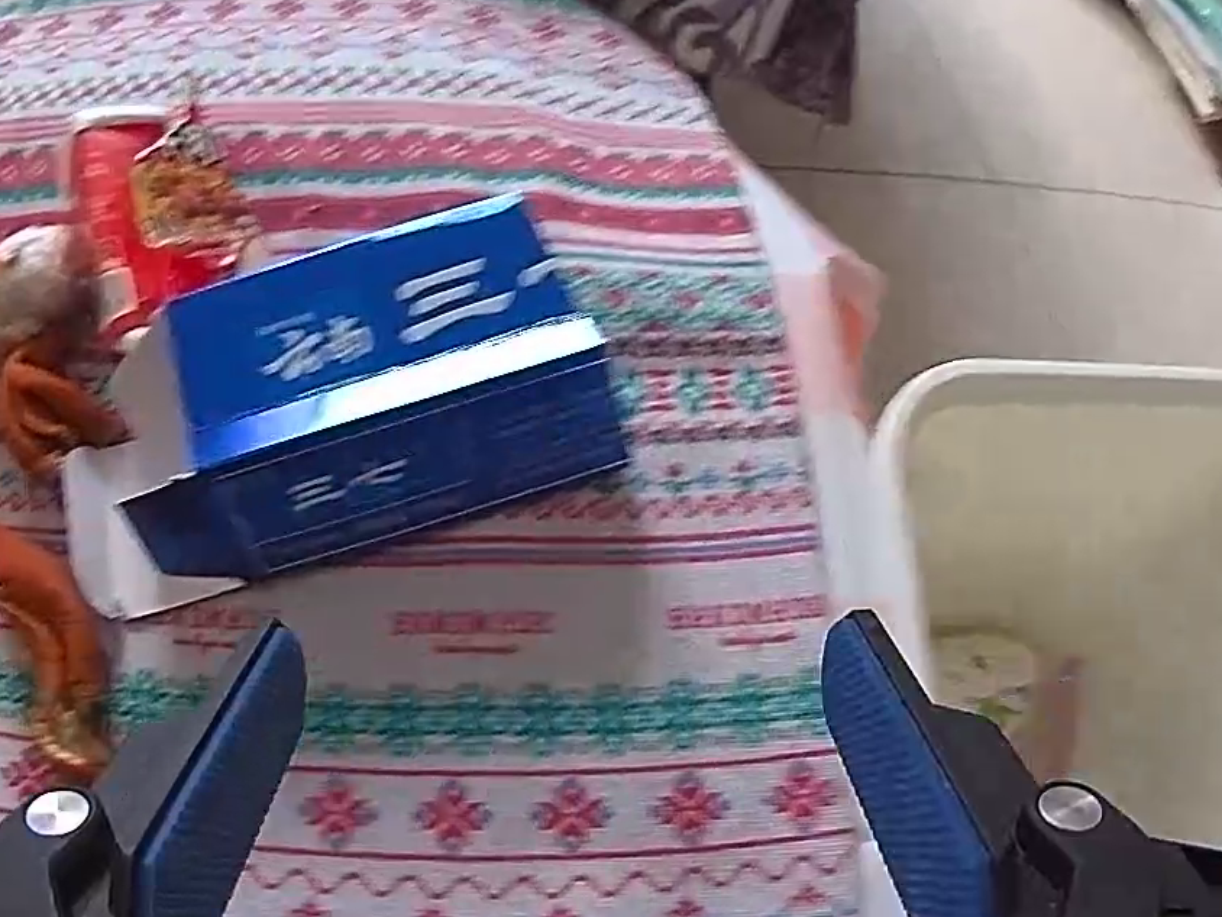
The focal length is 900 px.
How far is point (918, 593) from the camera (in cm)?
22.7
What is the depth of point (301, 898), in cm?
18.2
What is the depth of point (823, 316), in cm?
27.5
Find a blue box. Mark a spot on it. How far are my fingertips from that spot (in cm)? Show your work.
Where the fingertips would meet: pixel (563, 640), depth ≈ 13.1 cm
Blue box: pixel (401, 380), depth ≈ 21.2 cm
Forward = object depth - fingertip depth = 21.2 - 13.1 = 8.1 cm
Right of the fingertips ≈ -3.9 cm
Down from the fingertips ≈ -4.1 cm
Distance = √(forward² + right² + down²) = √(8.1² + (-3.9)² + (-4.1)²) = 9.9 cm
